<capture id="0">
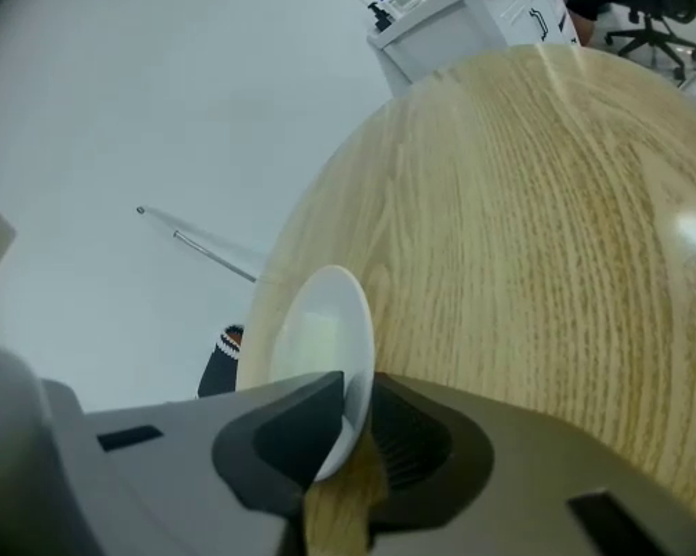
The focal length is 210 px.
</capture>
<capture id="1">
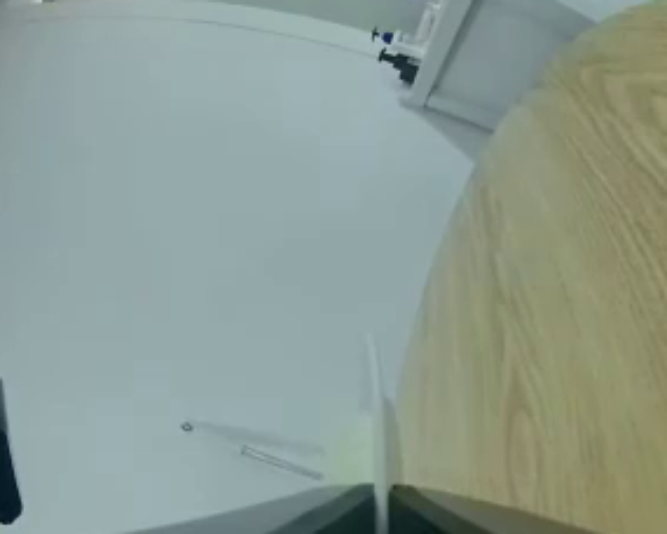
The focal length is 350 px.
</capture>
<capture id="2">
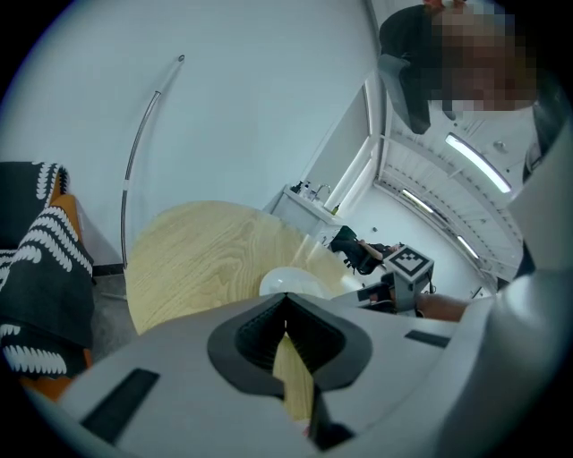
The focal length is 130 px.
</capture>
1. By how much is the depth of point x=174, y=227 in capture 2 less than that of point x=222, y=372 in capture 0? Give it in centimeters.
68.2 cm
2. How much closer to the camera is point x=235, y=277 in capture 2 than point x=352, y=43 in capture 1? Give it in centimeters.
77.7 cm
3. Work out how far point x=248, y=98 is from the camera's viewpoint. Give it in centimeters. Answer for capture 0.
52.0 cm
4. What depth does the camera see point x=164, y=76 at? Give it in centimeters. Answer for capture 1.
97.4 cm
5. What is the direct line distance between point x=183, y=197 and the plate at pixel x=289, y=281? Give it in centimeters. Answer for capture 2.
67.3 cm
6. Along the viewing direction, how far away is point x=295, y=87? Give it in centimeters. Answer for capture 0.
54.7 cm
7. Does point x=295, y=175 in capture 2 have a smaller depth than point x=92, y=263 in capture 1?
no
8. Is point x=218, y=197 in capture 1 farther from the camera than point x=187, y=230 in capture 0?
yes
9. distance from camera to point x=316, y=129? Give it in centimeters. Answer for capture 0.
63.8 cm
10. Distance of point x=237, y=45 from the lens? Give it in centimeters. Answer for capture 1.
98.8 cm
